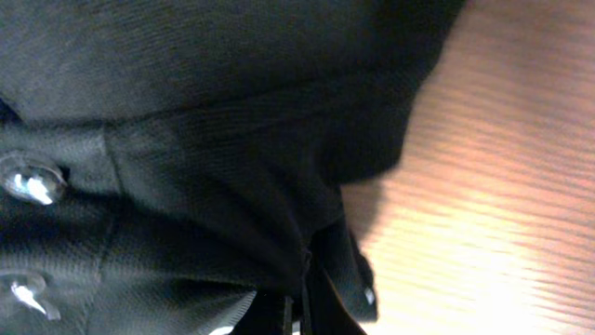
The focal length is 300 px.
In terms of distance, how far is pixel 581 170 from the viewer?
0.392ft

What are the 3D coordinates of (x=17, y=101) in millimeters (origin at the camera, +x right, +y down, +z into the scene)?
(-95, -22, 103)

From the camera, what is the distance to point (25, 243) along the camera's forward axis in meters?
0.112

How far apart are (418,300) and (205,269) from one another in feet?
0.342

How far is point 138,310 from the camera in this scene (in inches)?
4.38

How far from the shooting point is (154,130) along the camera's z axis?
0.105 meters

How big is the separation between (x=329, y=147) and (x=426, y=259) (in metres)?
0.072

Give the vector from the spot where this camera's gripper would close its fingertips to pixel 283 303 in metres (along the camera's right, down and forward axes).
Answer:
(-0.002, -0.006, -0.031)

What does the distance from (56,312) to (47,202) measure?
48mm

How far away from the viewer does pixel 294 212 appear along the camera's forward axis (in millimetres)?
112

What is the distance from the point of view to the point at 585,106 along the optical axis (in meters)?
0.109

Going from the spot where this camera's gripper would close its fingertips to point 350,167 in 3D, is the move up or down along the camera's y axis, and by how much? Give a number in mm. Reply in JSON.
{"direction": "up", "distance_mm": 34}

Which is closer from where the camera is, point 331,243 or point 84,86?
point 84,86

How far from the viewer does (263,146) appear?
10.6 cm

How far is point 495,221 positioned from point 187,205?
0.127 meters

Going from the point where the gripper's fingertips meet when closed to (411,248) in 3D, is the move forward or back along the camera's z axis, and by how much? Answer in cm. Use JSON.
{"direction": "forward", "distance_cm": 3.8}

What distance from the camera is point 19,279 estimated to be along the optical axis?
116 mm

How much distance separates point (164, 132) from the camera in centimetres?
10.4

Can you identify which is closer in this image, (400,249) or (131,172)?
(131,172)

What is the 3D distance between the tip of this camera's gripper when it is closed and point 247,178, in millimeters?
37

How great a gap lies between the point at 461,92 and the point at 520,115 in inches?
1.00

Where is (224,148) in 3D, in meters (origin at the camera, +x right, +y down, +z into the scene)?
(-0.024, -0.006, 0.105)

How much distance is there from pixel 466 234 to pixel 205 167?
113 mm

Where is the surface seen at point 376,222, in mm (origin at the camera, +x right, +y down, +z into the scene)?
(35, 24, 127)
